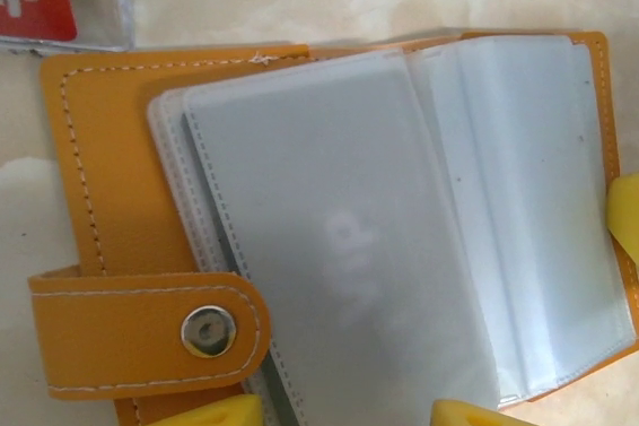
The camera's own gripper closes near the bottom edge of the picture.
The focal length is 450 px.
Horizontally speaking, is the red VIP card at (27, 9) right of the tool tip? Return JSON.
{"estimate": false}

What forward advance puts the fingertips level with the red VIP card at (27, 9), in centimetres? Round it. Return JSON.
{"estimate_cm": 3}

